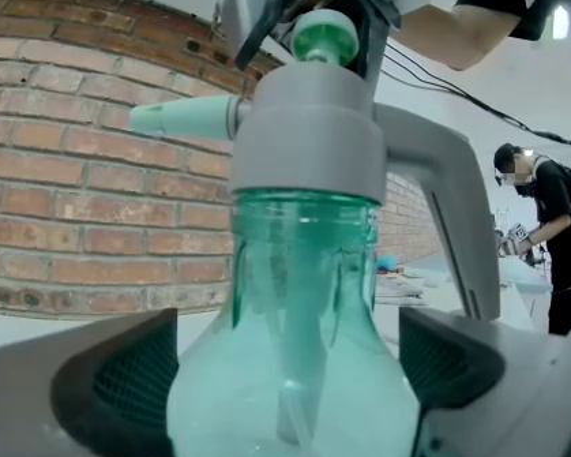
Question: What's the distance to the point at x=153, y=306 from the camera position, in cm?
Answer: Around 37.2 cm.

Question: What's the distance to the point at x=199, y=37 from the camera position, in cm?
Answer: Around 36.8 cm.

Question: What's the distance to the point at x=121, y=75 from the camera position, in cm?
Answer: Around 28.9 cm.

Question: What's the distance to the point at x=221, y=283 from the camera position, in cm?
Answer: Around 46.4 cm.

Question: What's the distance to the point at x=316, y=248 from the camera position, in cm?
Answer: Around 7.0 cm.

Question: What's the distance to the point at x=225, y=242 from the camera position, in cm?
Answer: Around 46.7 cm.

